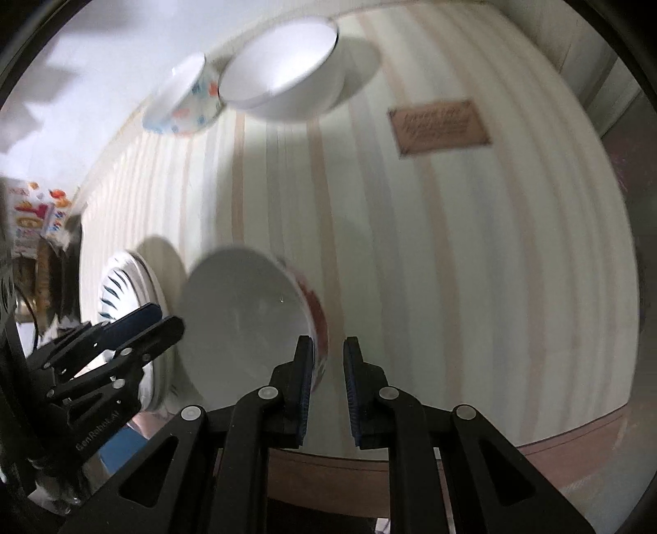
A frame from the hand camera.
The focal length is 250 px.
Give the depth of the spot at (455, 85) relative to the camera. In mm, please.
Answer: 137 millimeters, roughly.
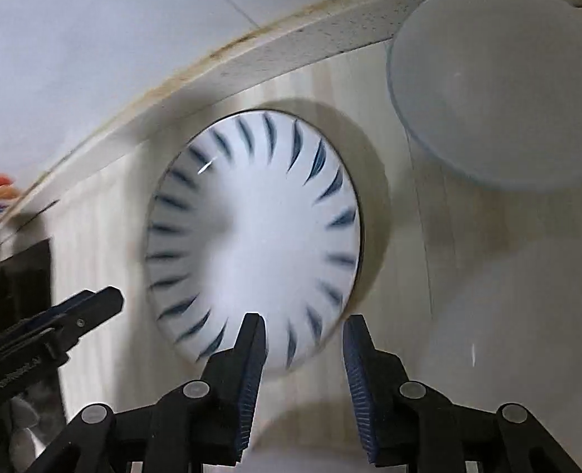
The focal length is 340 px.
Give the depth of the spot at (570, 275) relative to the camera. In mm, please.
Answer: 136 millimeters, roughly.
